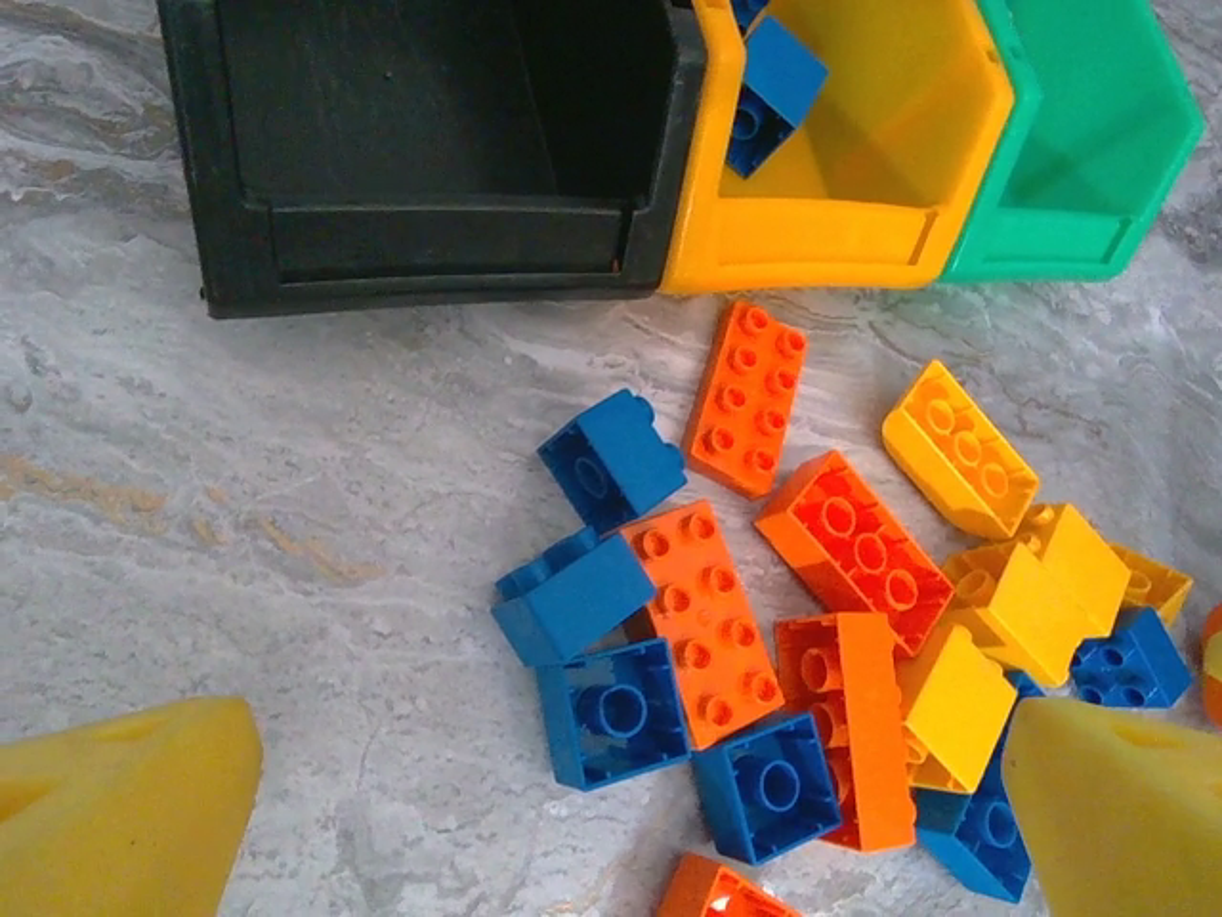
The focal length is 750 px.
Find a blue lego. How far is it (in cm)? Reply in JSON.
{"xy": [608, 459], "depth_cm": 19.9}
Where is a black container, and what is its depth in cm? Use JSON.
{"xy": [417, 151], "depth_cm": 23.3}
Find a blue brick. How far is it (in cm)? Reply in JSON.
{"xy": [613, 707], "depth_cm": 19.6}
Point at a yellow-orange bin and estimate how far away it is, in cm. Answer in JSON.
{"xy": [791, 220], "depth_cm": 23.5}
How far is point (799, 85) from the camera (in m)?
0.268
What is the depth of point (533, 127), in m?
0.255
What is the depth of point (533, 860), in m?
0.193
